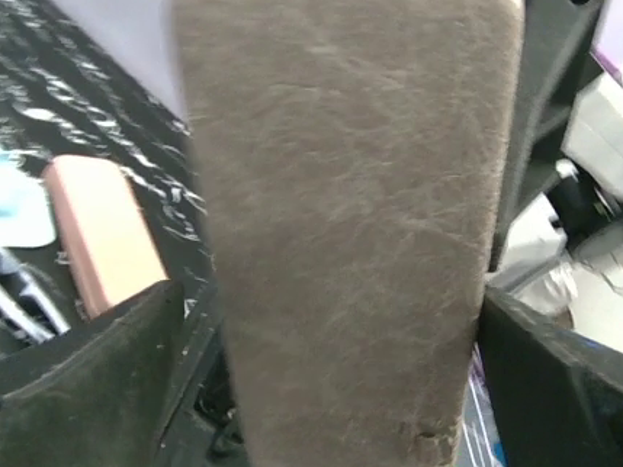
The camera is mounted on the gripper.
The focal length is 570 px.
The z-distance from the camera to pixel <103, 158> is 23.6in.
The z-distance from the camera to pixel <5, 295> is 16.9in.
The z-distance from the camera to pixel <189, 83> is 4.3in.
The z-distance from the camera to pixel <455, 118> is 3.9in.
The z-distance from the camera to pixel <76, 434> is 3.6in.
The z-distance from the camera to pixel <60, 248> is 19.5in.
